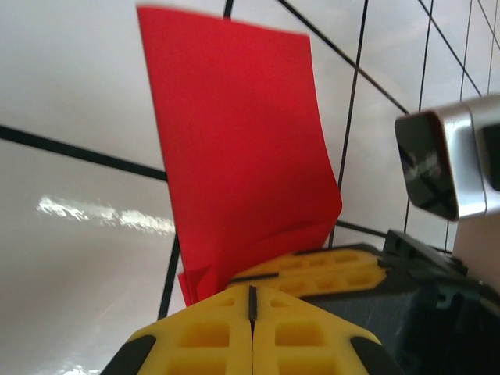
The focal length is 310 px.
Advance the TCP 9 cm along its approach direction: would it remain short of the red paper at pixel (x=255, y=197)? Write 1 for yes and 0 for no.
0
